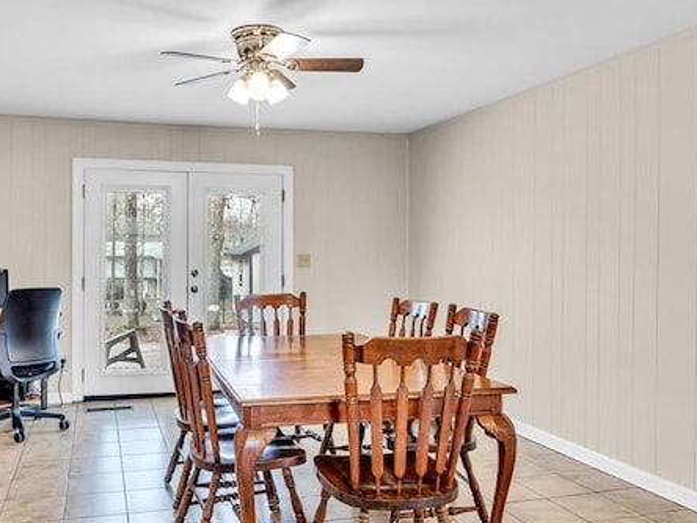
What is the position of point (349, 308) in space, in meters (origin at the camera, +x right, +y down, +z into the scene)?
(0.00, 0.41, 5.83)

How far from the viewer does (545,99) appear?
4194 millimetres

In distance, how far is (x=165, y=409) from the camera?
4.88 m

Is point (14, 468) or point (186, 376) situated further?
point (14, 468)

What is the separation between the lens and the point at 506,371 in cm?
459

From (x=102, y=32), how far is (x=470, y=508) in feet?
8.87

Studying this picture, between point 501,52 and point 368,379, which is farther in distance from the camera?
point 501,52

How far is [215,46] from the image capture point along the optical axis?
3.36m

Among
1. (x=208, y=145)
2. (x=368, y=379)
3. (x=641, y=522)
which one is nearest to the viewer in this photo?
(x=368, y=379)

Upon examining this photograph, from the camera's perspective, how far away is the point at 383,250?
5928mm

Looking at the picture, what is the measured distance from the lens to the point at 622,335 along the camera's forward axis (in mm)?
3603

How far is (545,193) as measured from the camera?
419 centimetres

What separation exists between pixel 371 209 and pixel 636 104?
2.72 meters

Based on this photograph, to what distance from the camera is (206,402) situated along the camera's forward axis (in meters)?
2.35

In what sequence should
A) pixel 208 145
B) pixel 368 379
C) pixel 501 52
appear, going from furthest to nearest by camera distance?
pixel 208 145
pixel 501 52
pixel 368 379

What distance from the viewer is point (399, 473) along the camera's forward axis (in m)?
2.09

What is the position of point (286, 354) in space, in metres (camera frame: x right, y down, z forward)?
(-0.29, 0.43, 3.05)

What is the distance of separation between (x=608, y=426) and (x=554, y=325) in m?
0.67

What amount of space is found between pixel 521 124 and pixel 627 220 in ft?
3.70

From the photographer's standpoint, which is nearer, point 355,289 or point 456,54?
point 456,54

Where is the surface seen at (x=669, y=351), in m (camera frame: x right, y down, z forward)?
(1.54, 0.43, 3.32)

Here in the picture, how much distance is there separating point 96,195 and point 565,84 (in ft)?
11.4

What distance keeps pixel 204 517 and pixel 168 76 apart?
2.57 meters
